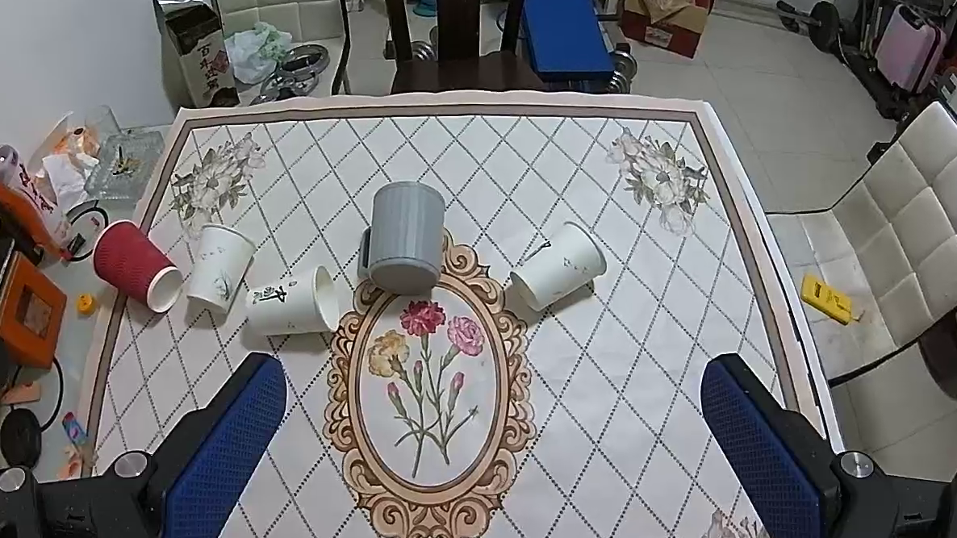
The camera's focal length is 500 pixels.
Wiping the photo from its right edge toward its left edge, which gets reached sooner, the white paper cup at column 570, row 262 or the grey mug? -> the white paper cup
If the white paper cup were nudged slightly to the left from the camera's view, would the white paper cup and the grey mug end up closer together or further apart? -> closer together
